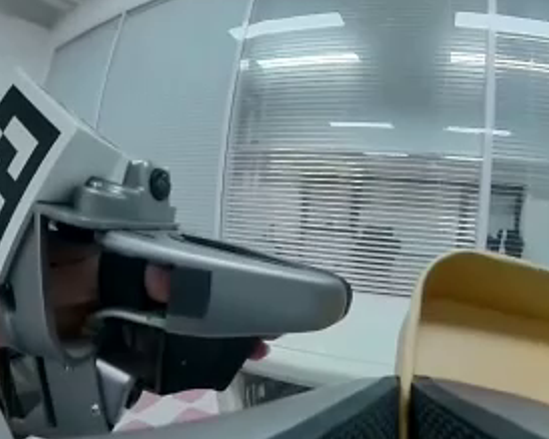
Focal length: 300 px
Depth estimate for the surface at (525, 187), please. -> 0.78 m
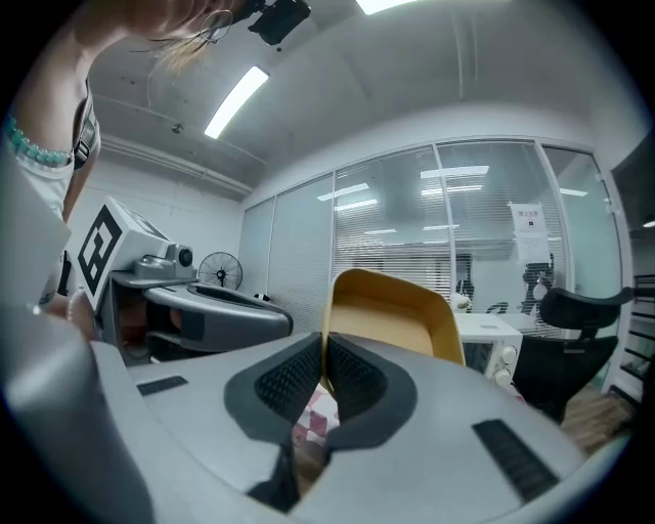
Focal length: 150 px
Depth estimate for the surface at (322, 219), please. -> 1.69 m
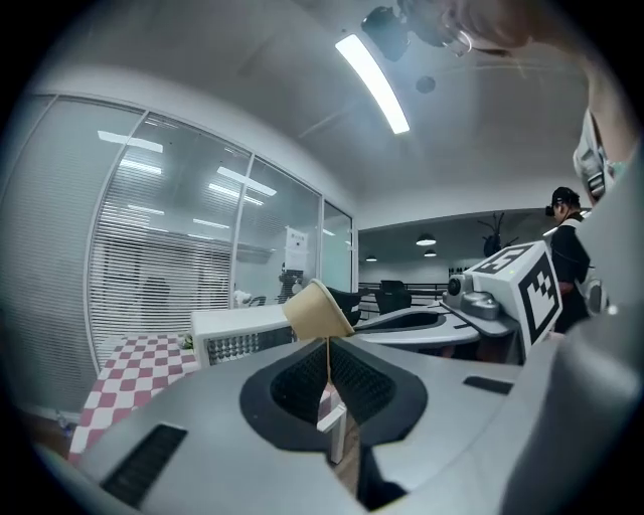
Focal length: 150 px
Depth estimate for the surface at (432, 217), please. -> 1.88 m
